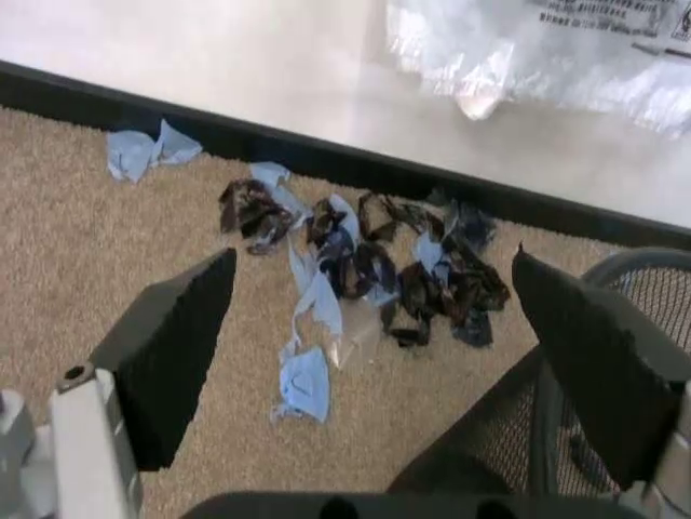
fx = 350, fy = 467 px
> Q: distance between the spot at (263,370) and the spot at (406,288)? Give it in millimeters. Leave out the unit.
191
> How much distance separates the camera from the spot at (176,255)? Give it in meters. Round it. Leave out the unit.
0.39
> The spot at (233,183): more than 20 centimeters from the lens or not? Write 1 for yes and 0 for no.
1
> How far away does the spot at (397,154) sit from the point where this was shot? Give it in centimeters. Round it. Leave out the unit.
46
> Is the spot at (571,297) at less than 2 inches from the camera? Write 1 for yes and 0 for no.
0
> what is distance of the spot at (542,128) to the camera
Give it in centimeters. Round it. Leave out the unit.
44
